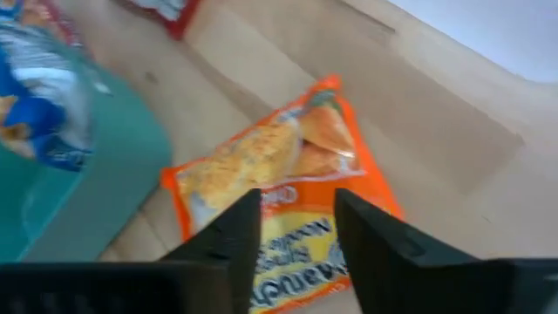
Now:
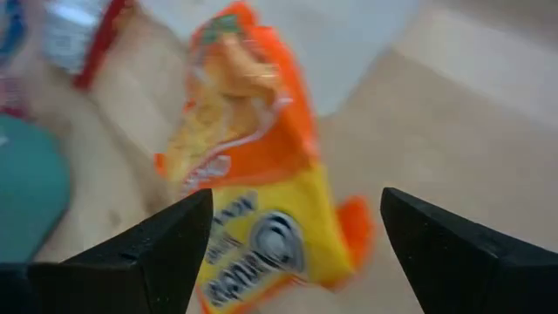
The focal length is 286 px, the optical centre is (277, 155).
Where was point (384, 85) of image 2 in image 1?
out of view
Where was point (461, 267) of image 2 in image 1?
on the gripper
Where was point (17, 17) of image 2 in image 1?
out of view
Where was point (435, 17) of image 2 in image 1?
out of view
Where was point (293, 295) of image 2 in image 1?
hidden
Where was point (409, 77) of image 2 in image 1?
out of view
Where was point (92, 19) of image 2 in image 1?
out of view
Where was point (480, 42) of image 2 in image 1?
out of view
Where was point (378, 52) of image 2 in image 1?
out of view
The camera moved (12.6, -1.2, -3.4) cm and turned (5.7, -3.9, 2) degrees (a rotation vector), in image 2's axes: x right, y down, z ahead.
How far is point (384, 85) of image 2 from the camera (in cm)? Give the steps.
Match in image 1: out of view, so can't triangulate
Depth: about 16.6 cm
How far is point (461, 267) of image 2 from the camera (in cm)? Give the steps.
Match in image 1: it moves with the camera, so can't triangulate
Depth: about 6.8 cm
